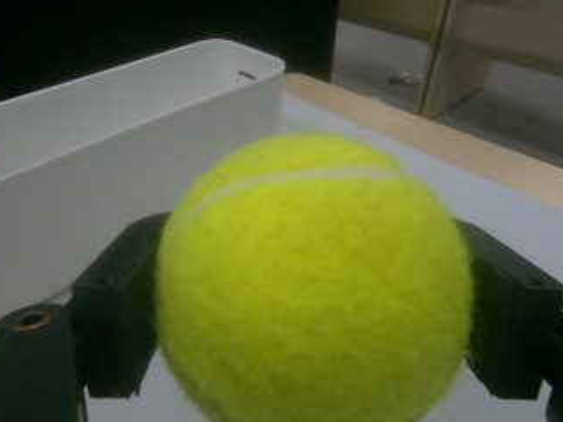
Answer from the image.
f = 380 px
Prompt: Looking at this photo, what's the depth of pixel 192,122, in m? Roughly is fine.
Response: Estimated at 0.25 meters.

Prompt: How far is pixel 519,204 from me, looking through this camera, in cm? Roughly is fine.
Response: I'd say 31 centimeters.

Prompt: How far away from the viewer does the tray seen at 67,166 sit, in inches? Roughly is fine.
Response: Around 8 inches.

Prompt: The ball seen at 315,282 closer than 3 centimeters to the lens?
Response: nope

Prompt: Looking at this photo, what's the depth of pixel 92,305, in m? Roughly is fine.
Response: It's roughly 0.06 meters from the lens.

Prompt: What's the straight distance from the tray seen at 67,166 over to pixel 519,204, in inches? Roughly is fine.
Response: The distance is about 13 inches.

